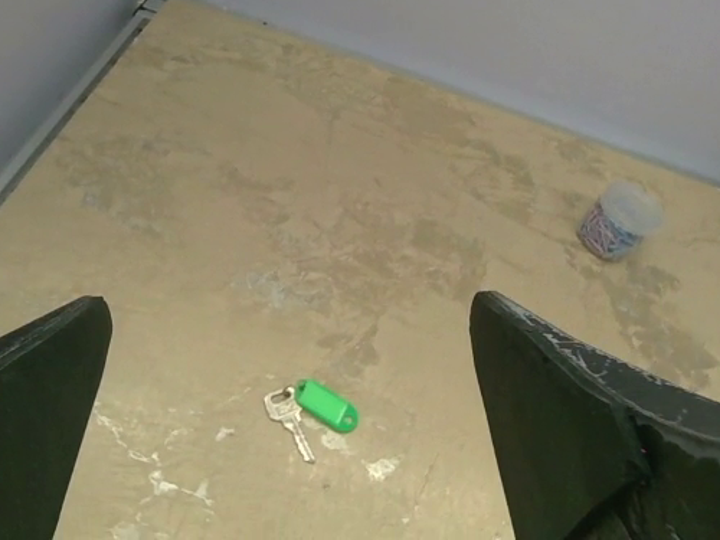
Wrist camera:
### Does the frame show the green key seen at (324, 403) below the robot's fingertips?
Yes.

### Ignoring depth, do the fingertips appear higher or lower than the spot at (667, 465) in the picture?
In the picture, the fingertips appear higher than the spot at (667, 465).

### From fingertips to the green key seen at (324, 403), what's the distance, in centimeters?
The green key seen at (324, 403) sits 29.7 centimeters from the gripper's fingertips.

